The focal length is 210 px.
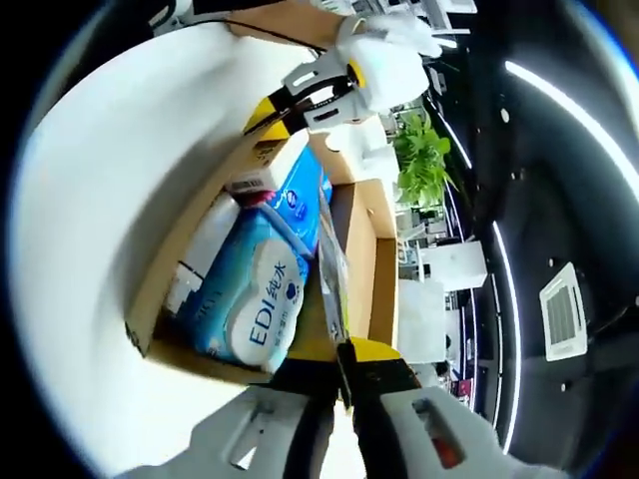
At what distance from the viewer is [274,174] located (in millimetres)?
189

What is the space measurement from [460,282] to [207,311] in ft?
18.092

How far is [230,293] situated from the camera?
14.4 cm

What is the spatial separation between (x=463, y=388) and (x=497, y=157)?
3905 mm

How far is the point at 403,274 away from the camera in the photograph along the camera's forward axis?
362.7cm

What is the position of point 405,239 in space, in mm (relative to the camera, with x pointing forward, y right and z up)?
(2817, 996, 65)

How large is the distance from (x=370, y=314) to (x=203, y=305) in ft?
0.915

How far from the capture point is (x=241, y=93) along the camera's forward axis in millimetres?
230

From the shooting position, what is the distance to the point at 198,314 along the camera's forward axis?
4.95 inches

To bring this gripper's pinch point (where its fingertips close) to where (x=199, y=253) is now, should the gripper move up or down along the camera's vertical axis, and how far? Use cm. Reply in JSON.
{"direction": "up", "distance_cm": 4.7}

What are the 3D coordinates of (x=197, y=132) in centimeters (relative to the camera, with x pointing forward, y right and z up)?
(17.1, -15.1, 12.3)

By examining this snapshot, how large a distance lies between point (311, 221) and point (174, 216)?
0.506ft

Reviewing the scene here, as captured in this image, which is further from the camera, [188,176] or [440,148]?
[440,148]

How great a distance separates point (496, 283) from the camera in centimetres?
363.6

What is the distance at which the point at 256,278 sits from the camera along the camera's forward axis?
0.162 metres

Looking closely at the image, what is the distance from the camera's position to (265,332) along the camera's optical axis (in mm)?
159

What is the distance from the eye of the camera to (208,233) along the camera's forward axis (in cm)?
15.4

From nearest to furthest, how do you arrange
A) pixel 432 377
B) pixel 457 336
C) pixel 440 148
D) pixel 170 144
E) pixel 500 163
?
pixel 170 144
pixel 440 148
pixel 432 377
pixel 500 163
pixel 457 336

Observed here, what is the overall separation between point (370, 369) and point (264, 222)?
158 mm

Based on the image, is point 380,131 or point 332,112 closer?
point 332,112

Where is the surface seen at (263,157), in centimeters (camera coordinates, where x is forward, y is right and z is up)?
(19.3, -7.3, 8.8)

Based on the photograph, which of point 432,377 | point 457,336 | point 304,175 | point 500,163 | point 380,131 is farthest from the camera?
point 457,336

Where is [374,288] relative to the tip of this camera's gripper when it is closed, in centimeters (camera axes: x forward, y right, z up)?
(24.5, 6.3, -2.7)

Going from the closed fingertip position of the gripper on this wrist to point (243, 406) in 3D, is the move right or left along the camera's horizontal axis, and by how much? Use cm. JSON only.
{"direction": "left", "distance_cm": 4.1}

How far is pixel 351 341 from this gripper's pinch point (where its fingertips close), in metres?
0.028

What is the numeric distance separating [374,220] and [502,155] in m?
3.875

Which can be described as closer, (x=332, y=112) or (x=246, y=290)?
(x=246, y=290)
